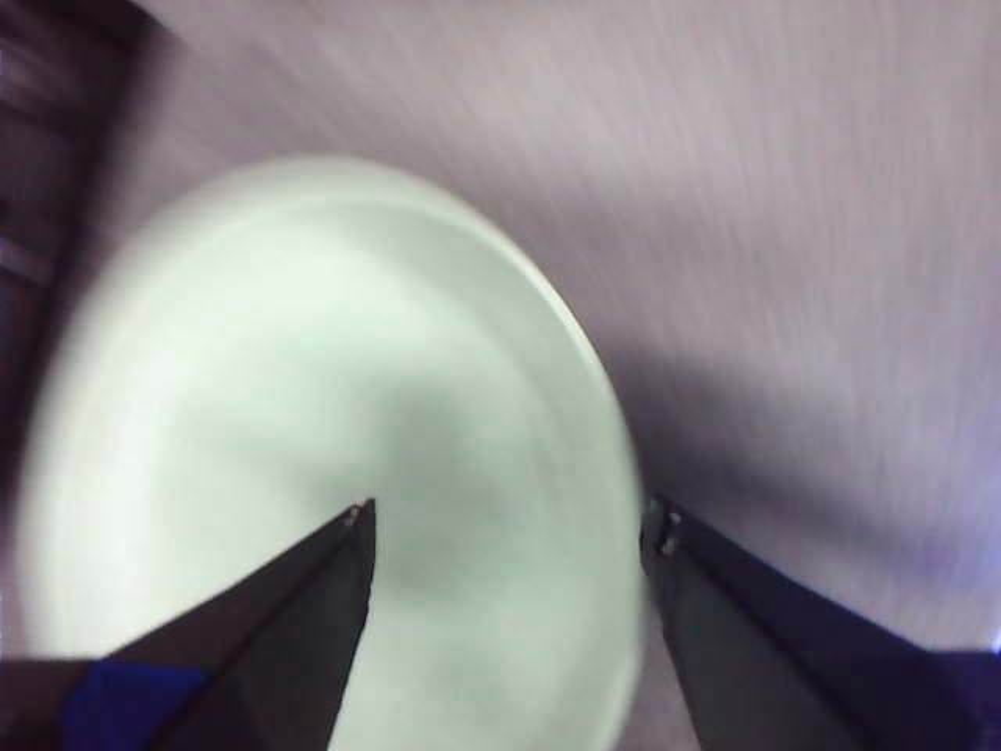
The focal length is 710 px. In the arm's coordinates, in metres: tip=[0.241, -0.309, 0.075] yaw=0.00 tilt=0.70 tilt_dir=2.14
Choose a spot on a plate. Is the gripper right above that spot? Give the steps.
Plate: pixel (329, 468)
Where the gripper would land: (601, 523)
Gap right in the picture ≈ -0.086 m
Gap up in the picture ≈ 0.017 m
Picture right, in the arm's axes = (cos(yaw), sin(yaw)) = (cos(0.00), sin(0.00)) = (1.000, 0.000)
Picture up, in the arm's axes = (-sin(yaw), cos(yaw)) = (0.000, 1.000)
Move = gap right * picture right + gap up * picture up = -0.086 * (1.000, 0.000) + 0.017 * (0.000, 1.000) = (-0.086, 0.017) m
Goal = tip + move = (0.241, -0.309) + (-0.086, 0.017) = (0.155, -0.292) m
Length of the move = sqrt((-0.086)^2 + 0.017^2) = 0.088 m
Lined up (within 0.02 m)? 0.088 >= 0.02, so no
